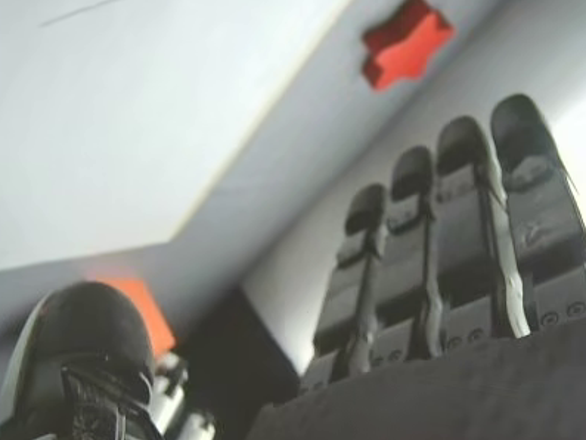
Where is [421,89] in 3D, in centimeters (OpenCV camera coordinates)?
(10.1, -10.3, 38.2)

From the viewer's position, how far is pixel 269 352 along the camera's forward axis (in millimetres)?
548

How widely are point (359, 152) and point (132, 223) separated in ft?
0.662

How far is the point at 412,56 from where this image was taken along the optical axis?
0.990ft

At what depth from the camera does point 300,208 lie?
0.453 meters

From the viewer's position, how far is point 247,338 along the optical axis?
1.847ft

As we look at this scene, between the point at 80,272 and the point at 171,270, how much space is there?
0.091 meters

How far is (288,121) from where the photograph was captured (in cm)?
31.3

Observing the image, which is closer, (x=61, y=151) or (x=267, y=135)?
(x=61, y=151)

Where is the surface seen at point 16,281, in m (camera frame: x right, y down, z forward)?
(-0.153, 0.036, 0.289)

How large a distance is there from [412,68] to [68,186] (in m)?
0.210

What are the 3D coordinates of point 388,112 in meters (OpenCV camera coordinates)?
(0.077, -0.085, 0.389)

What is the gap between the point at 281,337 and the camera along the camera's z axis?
0.520 meters

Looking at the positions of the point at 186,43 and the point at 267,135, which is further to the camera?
the point at 267,135

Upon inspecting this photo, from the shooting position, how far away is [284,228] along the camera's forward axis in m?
0.474

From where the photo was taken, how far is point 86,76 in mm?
200

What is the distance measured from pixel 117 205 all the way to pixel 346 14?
0.523ft

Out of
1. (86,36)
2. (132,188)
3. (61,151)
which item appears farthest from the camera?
(132,188)

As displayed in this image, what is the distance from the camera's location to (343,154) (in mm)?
407

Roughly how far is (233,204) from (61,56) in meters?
0.189

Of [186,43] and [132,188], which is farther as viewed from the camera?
[132,188]

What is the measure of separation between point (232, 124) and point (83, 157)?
0.080 m

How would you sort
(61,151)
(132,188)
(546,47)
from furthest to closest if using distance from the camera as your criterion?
(546,47) → (132,188) → (61,151)
